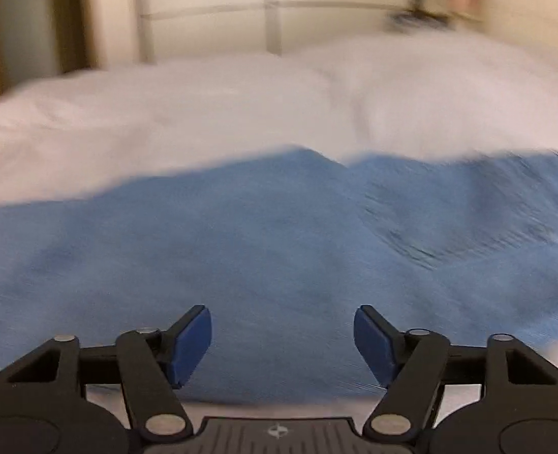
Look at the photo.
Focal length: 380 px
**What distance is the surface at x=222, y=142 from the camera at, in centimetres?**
46.7 centimetres

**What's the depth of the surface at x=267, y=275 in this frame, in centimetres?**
20.5 centimetres

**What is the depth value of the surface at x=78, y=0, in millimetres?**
2215 millimetres

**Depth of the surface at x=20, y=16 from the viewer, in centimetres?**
206.7 centimetres

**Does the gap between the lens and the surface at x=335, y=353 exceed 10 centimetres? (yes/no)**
yes

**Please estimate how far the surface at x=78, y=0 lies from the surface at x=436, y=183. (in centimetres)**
307.6 centimetres

